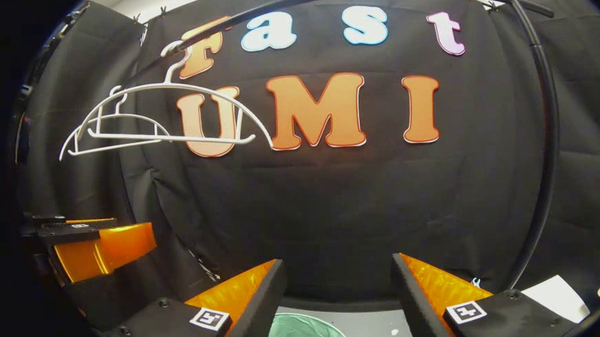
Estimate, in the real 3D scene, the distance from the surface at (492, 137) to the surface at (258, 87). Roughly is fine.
It comes to 107 cm.
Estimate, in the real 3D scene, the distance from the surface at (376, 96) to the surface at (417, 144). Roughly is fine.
It comes to 28 cm.
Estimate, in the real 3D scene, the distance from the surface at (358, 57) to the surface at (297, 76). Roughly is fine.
It comes to 26 cm.
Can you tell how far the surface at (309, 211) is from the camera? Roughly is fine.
About 91 cm.
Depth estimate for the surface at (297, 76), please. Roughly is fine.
Around 81 cm.
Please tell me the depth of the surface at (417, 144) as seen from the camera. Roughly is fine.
It's roughly 79 cm from the lens.
